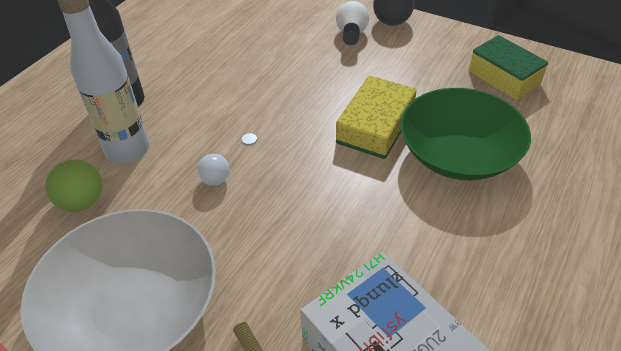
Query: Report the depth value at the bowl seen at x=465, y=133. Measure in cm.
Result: Roughly 77.2 cm
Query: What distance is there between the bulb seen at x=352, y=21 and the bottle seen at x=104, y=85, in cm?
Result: Roughly 40.7 cm
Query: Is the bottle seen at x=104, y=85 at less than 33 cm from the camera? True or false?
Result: False
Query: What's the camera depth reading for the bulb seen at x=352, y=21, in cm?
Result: Roughly 89.8 cm
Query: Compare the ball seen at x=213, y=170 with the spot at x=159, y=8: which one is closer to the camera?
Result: The ball seen at x=213, y=170
